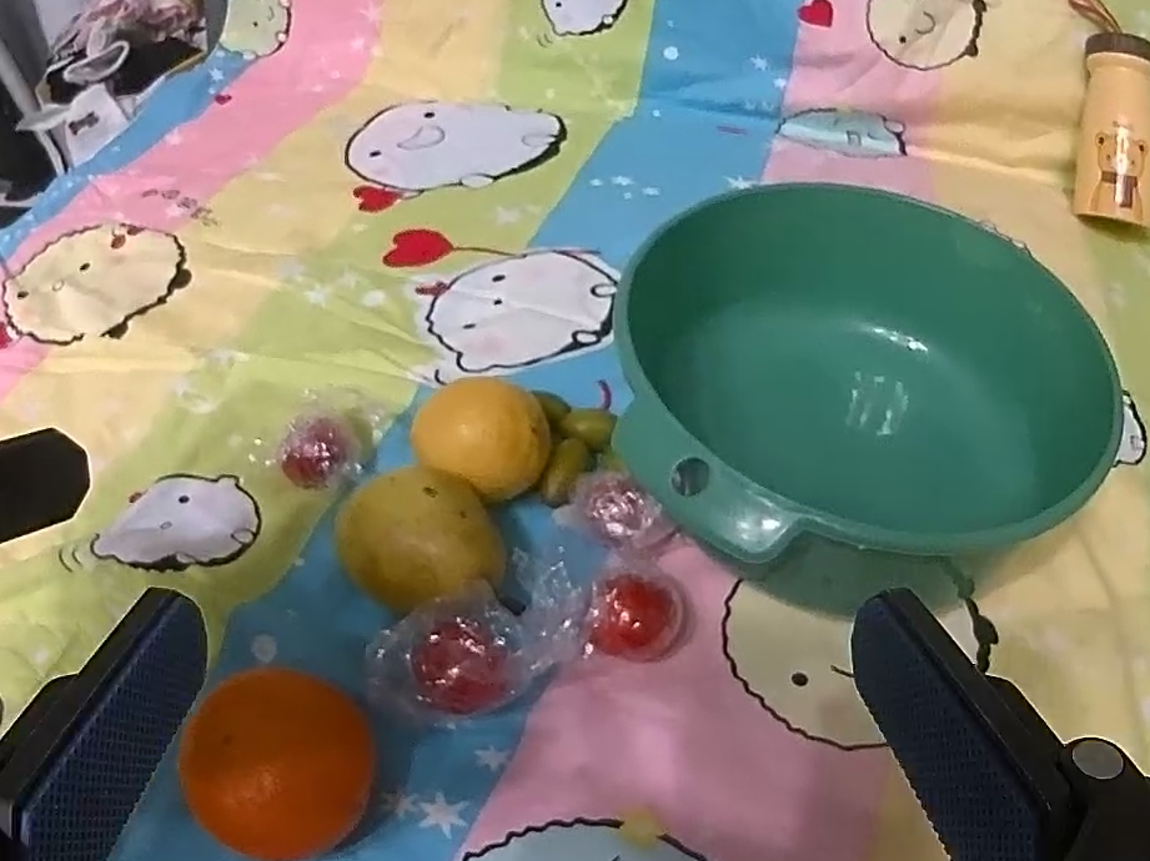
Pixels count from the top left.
The physical width of the yellow-green fruit at [415, 533] comes out to 2 in.
In the comparison between the yellow-green fruit at [415, 533] and the green bowl at [852, 369], the closer to the camera is the yellow-green fruit.
The distance of the green bowl at [852, 369] from the yellow-green fruit at [415, 533] is about 9 in.
